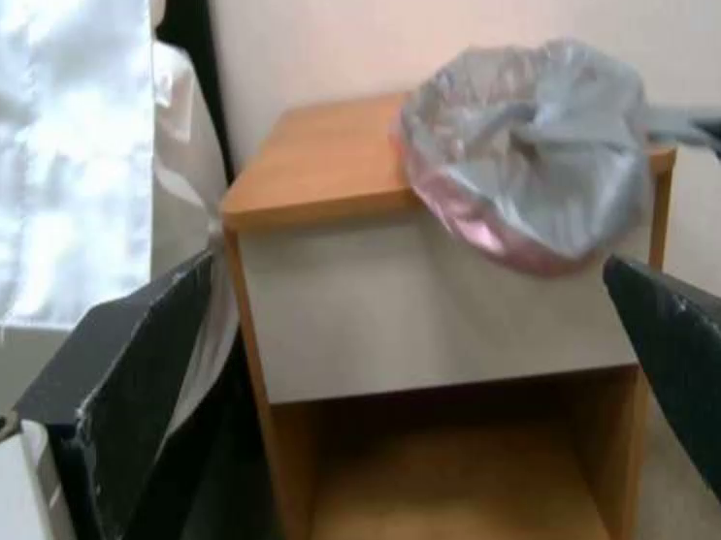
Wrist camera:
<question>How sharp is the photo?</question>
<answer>Soft and somewhat blurry</answer>
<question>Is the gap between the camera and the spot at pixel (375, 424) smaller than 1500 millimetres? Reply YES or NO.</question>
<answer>YES</answer>
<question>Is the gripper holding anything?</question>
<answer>The dark jaws are wide apart, with nothing clearly held between them.</answer>
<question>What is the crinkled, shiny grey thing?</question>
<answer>A plastic bag</answer>
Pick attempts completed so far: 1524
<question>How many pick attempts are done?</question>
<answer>1524 pick attempts</answer>
